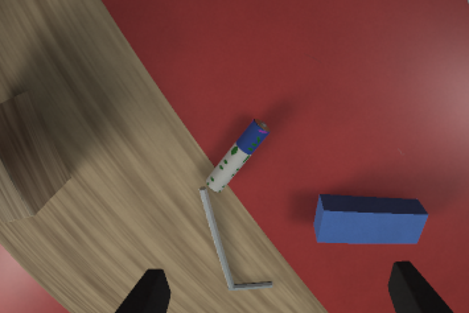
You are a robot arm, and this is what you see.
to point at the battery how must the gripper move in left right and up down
0.02 m to the left, then 0.01 m up.
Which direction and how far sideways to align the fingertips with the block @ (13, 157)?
0.14 m to the left.
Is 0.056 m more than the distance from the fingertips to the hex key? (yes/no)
No.
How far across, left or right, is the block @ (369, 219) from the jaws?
0.05 m to the right.
